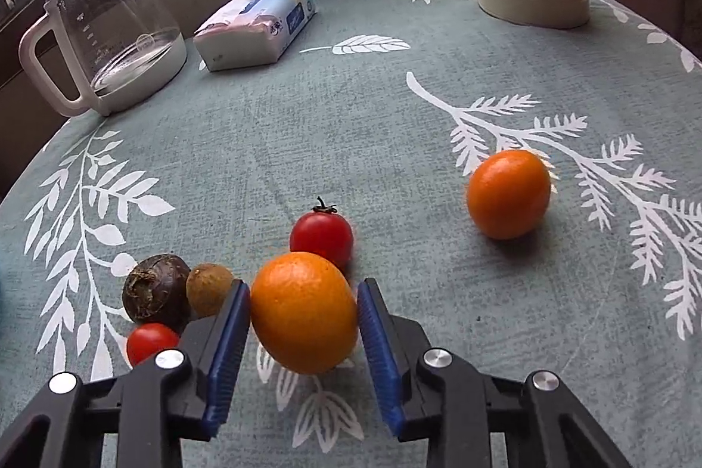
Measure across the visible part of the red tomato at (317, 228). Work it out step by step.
Physical span ≈ 2.7 cm
Opposite edges: (296, 220), (353, 242)
Span in pixels = √((353 - 296)² + (242 - 220)²) = 61 px
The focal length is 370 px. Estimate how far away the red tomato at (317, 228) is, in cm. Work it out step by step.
Distance from the camera = focal length · physical span / span in pixels = 370 · 2.7 / 61 = 16.4 cm
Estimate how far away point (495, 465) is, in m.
0.089
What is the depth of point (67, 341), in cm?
18.5
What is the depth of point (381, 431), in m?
0.113
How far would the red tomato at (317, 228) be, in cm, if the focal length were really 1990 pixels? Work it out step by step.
Distance from the camera = focal length · physical span / span in pixels = 1990 · 2.7 / 61 = 88.1 cm
